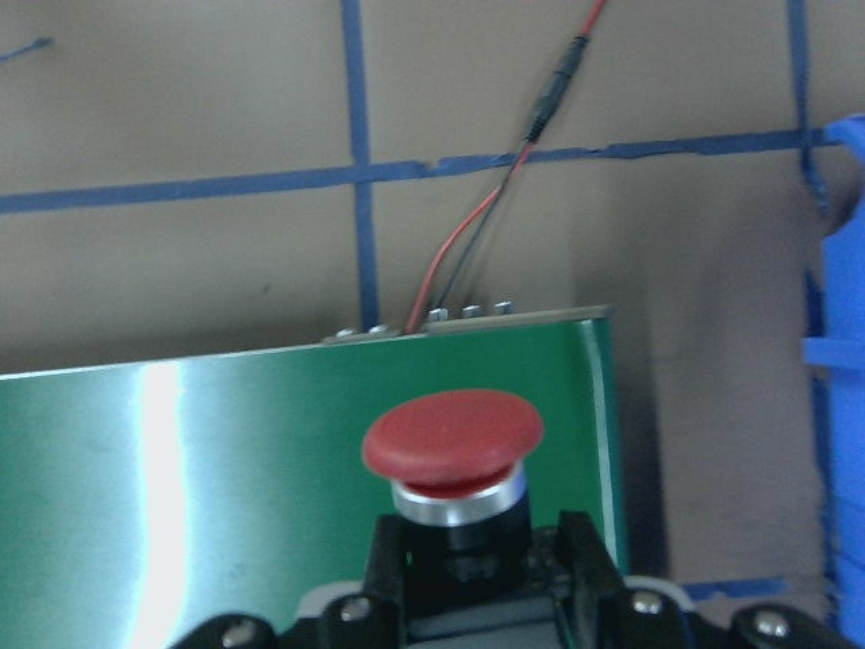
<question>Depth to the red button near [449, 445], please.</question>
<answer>13.9 cm</answer>
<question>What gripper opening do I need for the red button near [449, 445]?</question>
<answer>4.0 cm</answer>
